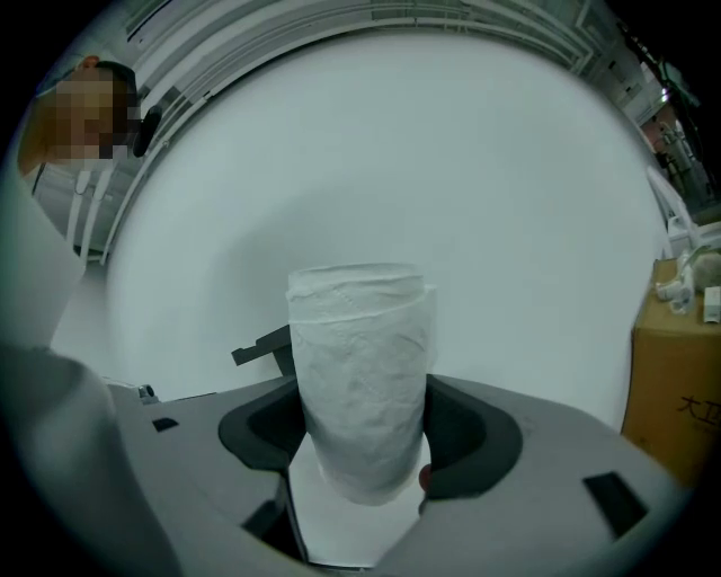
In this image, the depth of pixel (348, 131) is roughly 299 millimetres.
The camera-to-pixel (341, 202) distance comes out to 282 millimetres.
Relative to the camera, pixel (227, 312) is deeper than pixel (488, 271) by 67 millimetres.
